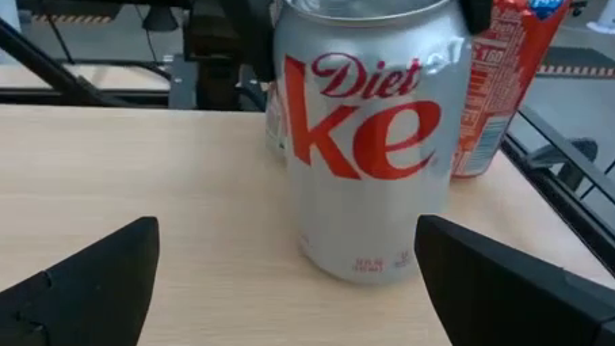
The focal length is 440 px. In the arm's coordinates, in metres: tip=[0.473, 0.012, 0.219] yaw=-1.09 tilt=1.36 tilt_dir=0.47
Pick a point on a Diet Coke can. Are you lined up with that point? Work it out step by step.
Diet Coke can: pixel (370, 113)
Going straight down, the gripper lands: below the picture
Error right in the picture ≈ 0.024 m
Error up in the picture ≈ 0.035 m
Picture right, in the arm's axes = (cos(yaw), sin(yaw)) = (cos(-1.09), sin(-1.09)) = (0.462, -0.887)
Picture up, in the arm's axes = (-sin(yaw), cos(yaw)) = (0.887, 0.462)
Move = error right × picture right + error up × picture up = 0.024 × (0.462, -0.887) + 0.035 × (0.887, 0.462) = (0.042, -0.005) m
New position = tip + move = (0.473, 0.012) + (0.042, -0.005) = (0.515, 0.007) m
Distance to move = √(0.042² + (-0.005)²) = 0.042 m
Lined up (within 0.02 m)? 0.042 ≥ 0.02, so no
